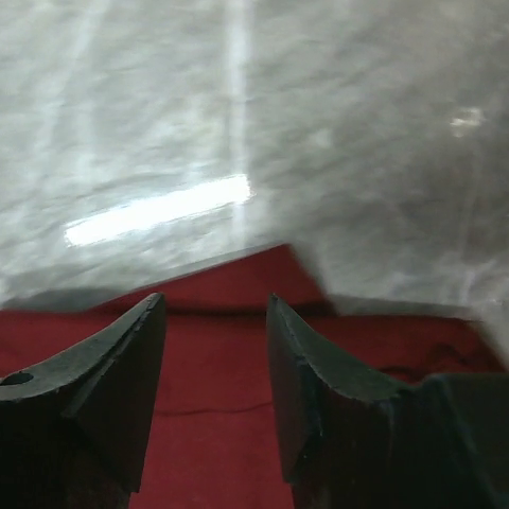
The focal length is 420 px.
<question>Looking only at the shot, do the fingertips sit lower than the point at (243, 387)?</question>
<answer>no</answer>
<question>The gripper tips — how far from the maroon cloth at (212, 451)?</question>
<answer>~11.4 centimetres</answer>
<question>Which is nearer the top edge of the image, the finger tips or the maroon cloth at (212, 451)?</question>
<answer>the finger tips</answer>
